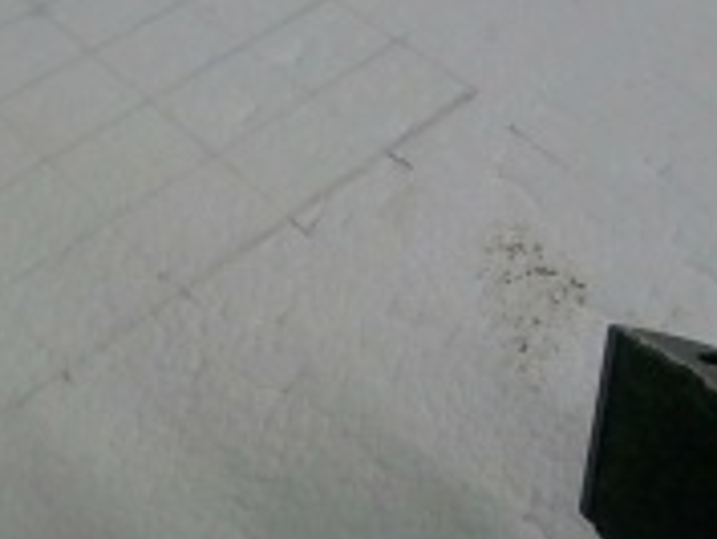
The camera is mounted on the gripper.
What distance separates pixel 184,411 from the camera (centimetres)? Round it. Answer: 13
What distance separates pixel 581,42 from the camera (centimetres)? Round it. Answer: 19
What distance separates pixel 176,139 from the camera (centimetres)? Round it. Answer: 16
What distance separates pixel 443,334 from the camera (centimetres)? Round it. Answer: 14
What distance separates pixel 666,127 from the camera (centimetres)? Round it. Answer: 18
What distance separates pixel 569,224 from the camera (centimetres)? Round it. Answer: 16
